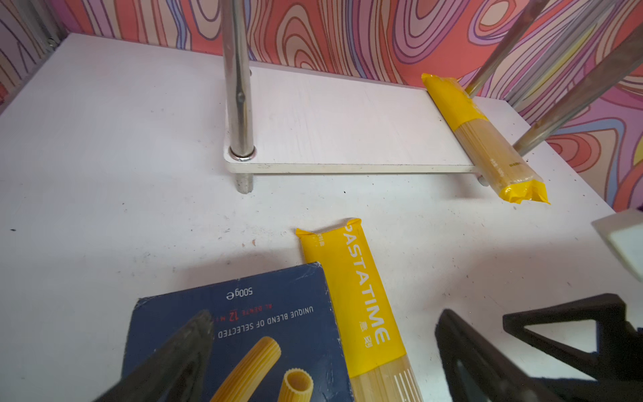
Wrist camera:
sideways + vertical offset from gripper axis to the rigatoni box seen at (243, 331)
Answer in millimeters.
left 57 millimeters and down 65 millimeters

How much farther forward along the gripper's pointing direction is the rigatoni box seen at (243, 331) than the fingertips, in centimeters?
4.3 centimeters

